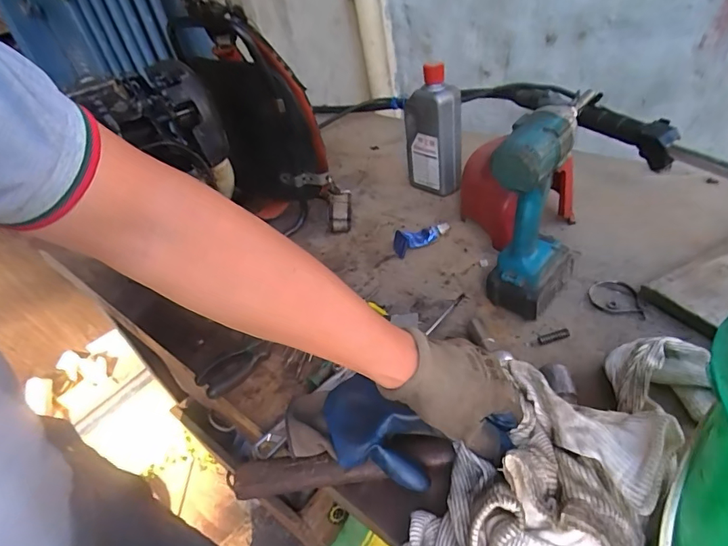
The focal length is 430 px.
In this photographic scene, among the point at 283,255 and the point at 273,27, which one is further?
the point at 273,27

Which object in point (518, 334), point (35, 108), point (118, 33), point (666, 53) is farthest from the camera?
point (118, 33)

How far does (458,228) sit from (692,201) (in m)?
0.392

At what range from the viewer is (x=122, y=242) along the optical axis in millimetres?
299

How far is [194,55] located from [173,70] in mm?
197

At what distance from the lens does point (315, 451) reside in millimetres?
443

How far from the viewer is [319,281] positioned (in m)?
0.353

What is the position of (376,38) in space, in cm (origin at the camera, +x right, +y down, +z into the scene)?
(4.3, -74.1, 138.0)

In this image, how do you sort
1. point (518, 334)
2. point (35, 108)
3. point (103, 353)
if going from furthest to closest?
point (103, 353), point (518, 334), point (35, 108)

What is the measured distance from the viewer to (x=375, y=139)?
106.9cm

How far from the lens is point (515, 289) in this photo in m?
0.529

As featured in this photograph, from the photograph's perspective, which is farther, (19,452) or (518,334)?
(518,334)

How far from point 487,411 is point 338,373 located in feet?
0.711

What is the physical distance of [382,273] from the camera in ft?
2.219

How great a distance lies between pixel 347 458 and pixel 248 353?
23.2 cm

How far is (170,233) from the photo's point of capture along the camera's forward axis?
306 mm

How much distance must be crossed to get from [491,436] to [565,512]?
80 millimetres

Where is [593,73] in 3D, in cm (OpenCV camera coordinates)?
(57.2, -49.6, 102.8)

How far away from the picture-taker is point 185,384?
3.706 feet

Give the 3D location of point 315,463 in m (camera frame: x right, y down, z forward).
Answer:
(-0.047, 0.190, 0.440)

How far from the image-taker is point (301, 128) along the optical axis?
0.749m

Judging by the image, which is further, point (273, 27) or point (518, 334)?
point (273, 27)

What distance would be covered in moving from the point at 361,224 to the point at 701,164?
1.713 feet
